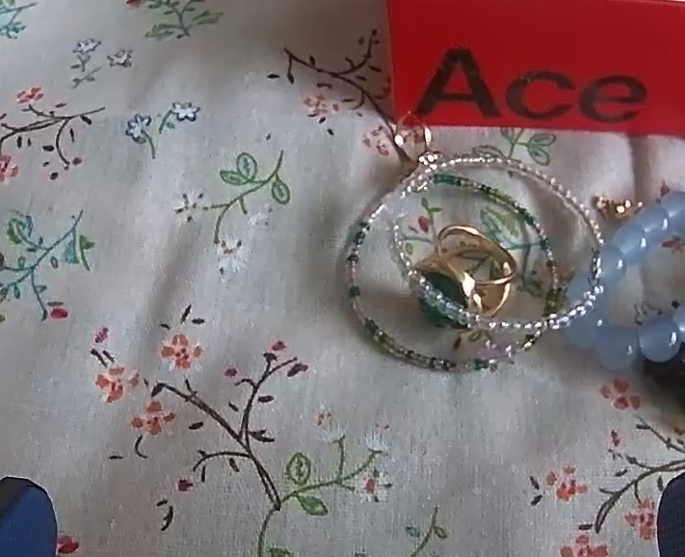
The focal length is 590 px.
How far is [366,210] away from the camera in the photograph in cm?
20.7

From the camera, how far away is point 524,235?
0.201m

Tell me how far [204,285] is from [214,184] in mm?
34

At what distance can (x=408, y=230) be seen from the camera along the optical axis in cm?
20.3

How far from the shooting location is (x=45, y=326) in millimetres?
187

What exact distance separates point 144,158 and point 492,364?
0.122 m

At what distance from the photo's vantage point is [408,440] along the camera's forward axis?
170mm

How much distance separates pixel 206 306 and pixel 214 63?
91 millimetres

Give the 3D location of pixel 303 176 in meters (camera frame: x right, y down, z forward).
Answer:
(-0.012, -0.031, 0.212)

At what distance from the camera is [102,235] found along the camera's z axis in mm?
201

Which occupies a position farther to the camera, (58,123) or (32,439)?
(58,123)

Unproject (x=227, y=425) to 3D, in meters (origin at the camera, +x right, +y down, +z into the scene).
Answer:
(-0.029, 0.037, 0.173)

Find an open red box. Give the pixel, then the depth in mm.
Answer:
(648, 78), 193 mm

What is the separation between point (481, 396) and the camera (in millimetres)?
177

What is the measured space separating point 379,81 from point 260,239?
0.072 meters

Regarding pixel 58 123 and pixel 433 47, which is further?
pixel 58 123

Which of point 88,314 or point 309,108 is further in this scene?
point 309,108

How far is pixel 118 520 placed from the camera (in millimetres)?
160
